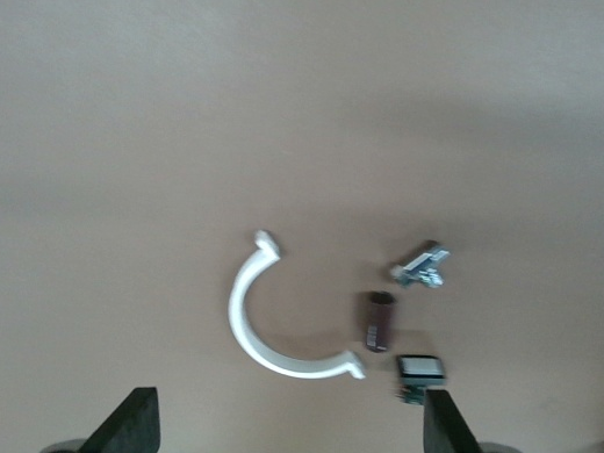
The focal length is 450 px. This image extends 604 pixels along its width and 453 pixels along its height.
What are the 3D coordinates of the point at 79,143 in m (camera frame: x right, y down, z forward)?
(-0.212, -0.079, 0.439)

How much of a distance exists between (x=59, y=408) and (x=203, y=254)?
0.28 meters

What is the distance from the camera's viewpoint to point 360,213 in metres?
0.46

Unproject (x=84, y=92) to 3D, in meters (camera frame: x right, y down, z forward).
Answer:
(-0.199, -0.123, 0.423)

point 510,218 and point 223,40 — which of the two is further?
point 510,218

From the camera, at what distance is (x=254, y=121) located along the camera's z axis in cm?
42.9

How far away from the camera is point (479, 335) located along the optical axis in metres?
0.50

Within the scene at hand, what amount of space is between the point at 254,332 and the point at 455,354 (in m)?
0.23

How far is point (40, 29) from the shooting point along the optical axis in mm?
406

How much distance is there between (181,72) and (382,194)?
0.22 metres

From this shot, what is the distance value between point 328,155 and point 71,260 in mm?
291

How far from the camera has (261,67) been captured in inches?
16.28

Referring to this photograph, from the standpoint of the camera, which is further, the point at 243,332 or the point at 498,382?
the point at 498,382

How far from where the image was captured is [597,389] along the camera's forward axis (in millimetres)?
527

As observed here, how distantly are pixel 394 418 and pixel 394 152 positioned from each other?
329 mm

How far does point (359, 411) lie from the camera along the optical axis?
54.2 centimetres

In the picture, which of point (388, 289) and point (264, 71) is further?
point (388, 289)

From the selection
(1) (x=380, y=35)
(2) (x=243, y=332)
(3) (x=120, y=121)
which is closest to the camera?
(1) (x=380, y=35)

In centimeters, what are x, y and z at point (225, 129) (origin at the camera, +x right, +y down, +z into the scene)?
(-7.1, -9.1, 43.2)

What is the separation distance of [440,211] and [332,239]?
0.11 metres

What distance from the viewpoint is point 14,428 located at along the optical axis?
21.93 inches

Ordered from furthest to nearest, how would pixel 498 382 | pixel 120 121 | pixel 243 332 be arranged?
pixel 498 382
pixel 243 332
pixel 120 121

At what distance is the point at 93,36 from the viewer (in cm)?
40.7
